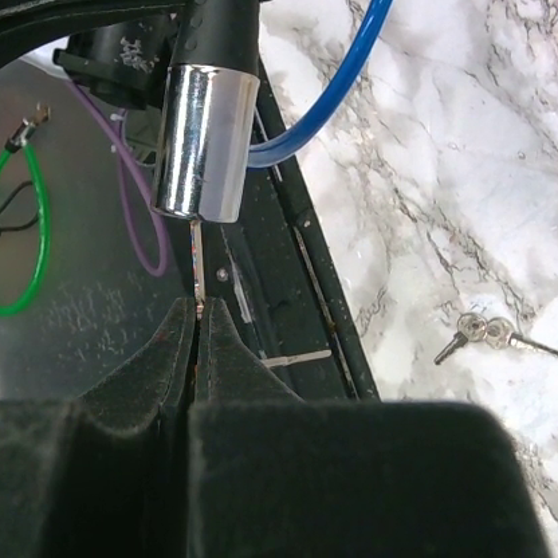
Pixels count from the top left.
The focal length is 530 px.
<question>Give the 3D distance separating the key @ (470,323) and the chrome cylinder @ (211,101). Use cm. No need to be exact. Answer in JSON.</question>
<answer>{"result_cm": 29}</answer>
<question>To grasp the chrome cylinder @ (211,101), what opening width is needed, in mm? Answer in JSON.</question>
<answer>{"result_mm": 23}</answer>
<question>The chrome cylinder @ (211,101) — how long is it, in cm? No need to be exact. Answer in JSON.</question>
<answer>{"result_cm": 4}</answer>
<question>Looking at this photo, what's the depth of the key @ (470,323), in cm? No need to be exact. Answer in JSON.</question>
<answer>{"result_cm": 35}</answer>
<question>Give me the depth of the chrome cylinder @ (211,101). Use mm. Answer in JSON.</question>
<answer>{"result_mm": 132}</answer>
